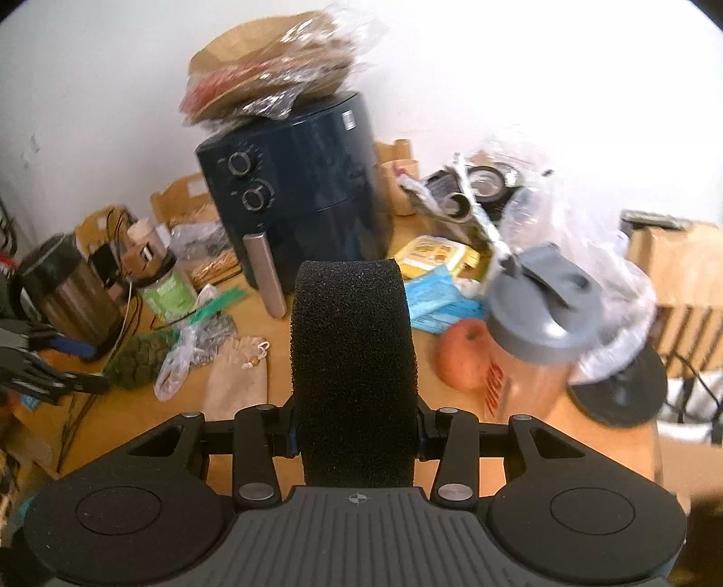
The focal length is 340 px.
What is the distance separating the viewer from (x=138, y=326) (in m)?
0.589

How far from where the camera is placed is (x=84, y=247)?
1.092m

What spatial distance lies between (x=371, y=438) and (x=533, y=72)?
719 mm

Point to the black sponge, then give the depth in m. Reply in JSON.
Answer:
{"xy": [354, 361], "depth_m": 0.099}

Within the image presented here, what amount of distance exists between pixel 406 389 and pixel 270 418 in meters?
0.044

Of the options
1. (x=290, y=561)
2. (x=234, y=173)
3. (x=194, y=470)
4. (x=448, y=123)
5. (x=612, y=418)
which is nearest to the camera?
(x=290, y=561)

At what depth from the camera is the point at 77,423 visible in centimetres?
42.3

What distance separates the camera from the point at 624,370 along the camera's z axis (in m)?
0.281

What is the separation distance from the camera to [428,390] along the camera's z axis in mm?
364

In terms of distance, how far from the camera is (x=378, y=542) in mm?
48

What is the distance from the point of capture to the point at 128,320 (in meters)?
0.614

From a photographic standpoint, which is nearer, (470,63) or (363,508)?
(363,508)

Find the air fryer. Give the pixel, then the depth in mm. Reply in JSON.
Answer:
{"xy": [293, 189], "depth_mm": 398}

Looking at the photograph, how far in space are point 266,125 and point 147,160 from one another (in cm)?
76.0

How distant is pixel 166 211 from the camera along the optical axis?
872mm

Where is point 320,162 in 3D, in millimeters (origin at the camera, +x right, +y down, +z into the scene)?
(-45, -184, 384)

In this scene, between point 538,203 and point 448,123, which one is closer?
point 538,203

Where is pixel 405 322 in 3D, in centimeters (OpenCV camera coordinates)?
(1.4, 0.3, 10.2)

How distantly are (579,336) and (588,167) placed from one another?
0.630 meters
